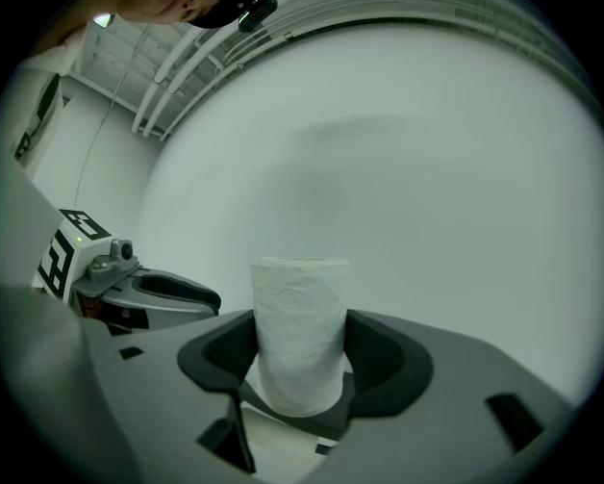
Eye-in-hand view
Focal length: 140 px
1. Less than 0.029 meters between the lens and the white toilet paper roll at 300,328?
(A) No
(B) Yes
A
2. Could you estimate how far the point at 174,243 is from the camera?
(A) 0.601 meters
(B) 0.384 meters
B
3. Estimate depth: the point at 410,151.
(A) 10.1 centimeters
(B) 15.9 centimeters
B
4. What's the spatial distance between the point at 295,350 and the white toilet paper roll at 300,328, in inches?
0.6 inches
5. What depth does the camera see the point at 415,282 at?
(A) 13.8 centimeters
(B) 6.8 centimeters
A
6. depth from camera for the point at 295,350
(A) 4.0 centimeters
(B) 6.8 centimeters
B
